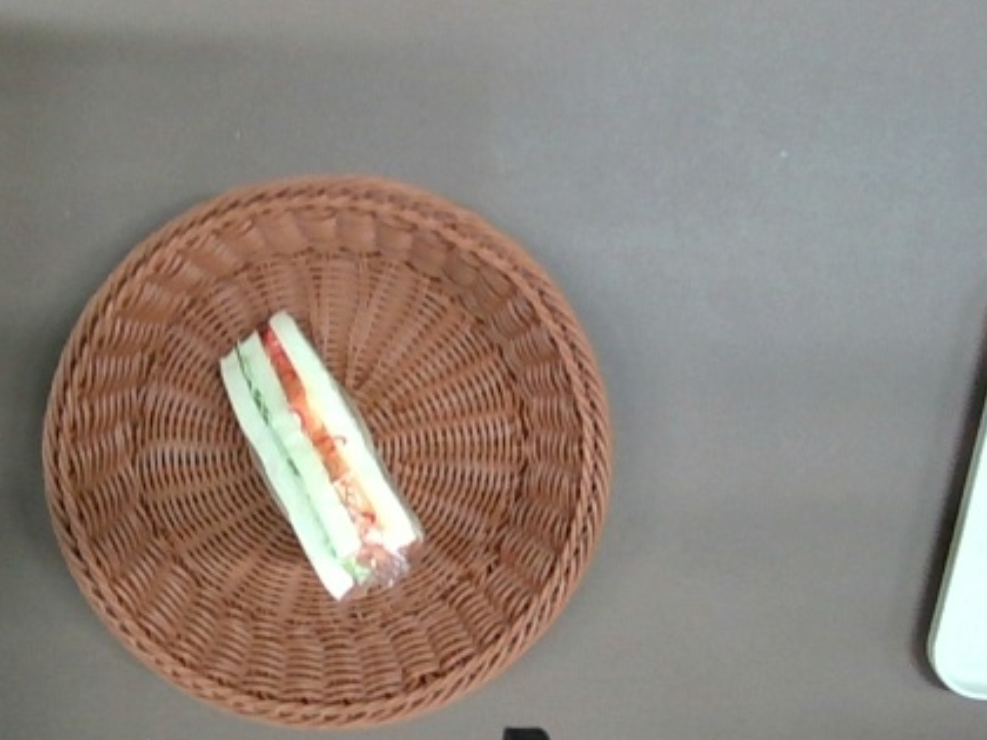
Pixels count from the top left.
- To pick up the single reddish-brown wicker basket, how wide is it across? Reply in plain English.
- For the single reddish-brown wicker basket, the width is 29.1 cm.
